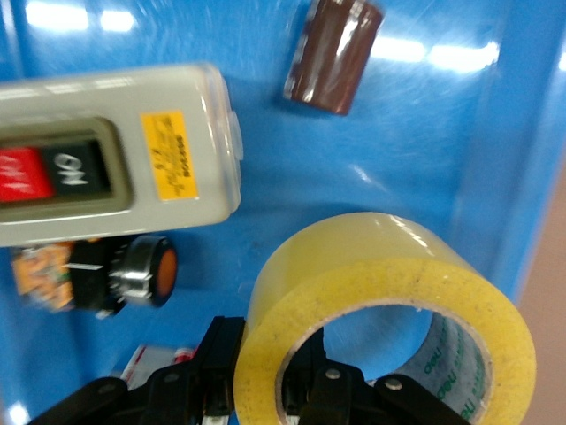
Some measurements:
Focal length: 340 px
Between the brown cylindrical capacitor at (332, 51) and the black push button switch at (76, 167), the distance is 4.0 inches.
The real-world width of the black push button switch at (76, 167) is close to 0.8 inches.
